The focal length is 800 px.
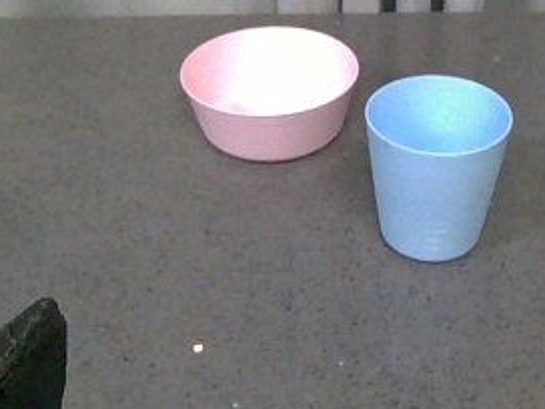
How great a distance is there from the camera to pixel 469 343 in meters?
0.39

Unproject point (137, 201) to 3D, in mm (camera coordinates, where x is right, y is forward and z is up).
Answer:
(-82, 498, 3)

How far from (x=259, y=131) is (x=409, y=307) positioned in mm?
153

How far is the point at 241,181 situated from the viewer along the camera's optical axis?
1.669ft

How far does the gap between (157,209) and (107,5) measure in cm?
30.9

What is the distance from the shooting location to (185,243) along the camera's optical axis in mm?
464

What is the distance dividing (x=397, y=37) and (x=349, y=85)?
0.565ft

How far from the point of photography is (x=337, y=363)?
38.8cm

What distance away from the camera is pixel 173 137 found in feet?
1.82

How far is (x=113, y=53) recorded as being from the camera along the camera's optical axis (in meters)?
0.66

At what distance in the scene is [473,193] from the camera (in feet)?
1.33

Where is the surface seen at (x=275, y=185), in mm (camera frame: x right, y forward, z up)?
(3, 503, 13)

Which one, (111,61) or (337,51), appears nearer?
(337,51)

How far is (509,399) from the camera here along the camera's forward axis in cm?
36.4

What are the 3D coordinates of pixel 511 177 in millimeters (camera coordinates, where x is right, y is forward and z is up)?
(151, 495, 17)

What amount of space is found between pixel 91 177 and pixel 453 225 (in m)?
0.24

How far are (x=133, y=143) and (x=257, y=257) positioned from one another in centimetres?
14.9

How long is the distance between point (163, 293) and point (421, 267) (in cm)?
13.9

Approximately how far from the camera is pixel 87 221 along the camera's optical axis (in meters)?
0.48
